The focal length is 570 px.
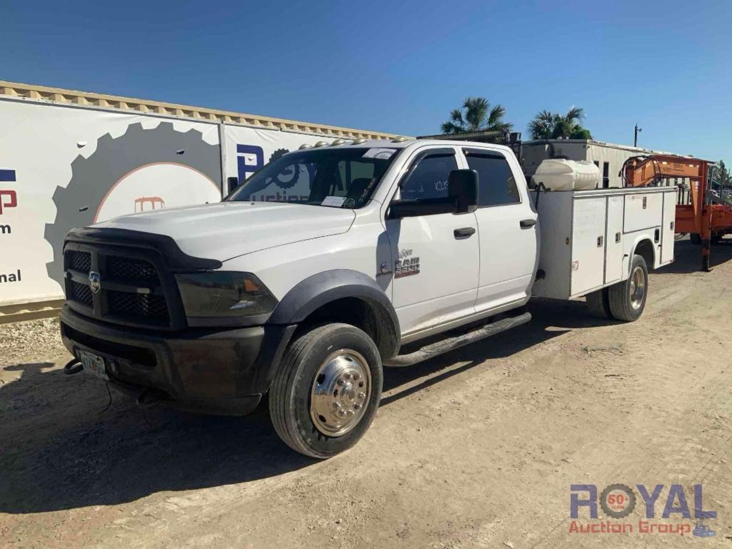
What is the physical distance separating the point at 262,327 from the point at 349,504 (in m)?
1.08

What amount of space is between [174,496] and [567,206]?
4.44 metres

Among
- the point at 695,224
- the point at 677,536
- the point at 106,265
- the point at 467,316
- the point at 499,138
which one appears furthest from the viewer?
the point at 695,224

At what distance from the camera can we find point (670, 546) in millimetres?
2762

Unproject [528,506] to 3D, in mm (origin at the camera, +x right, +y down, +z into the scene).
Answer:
(885, 1265, 3098)

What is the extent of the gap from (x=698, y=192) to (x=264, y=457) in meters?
12.1

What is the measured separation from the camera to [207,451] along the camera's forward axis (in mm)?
3744

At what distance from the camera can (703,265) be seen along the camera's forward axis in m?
11.8

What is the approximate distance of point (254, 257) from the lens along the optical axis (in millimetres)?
3160

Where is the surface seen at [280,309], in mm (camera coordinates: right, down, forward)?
(-480, 199, 3207)

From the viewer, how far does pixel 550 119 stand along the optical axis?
42.5 m

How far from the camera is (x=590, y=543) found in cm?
279

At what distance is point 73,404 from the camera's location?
4.54 m

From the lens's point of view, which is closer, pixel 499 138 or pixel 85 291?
pixel 85 291

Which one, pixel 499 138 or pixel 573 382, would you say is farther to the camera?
pixel 499 138

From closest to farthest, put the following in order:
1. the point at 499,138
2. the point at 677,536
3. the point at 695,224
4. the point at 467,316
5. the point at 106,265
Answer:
the point at 677,536
the point at 106,265
the point at 467,316
the point at 499,138
the point at 695,224

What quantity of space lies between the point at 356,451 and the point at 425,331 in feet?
3.67

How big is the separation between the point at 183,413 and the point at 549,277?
12.3 ft

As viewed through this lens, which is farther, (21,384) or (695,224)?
(695,224)

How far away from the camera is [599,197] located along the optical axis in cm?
619

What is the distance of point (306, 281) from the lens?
3357mm

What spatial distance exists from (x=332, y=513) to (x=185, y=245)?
1643 mm

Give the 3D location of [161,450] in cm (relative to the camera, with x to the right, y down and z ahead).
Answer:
(-134, 116, 374)
